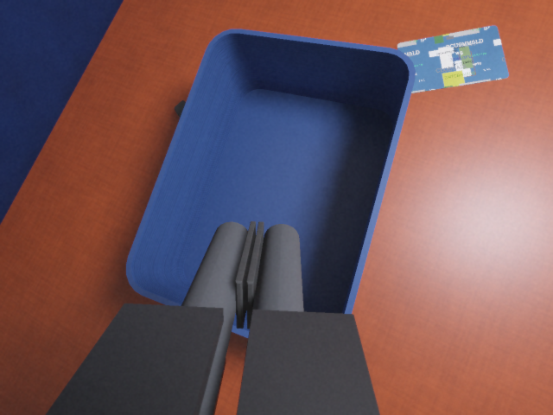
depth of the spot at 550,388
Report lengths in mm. 226 mm.
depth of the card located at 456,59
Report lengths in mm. 288 mm.
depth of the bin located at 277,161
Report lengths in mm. 302 mm.
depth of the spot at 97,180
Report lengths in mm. 345 mm.
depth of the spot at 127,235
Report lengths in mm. 323 mm.
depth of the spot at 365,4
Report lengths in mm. 319 mm.
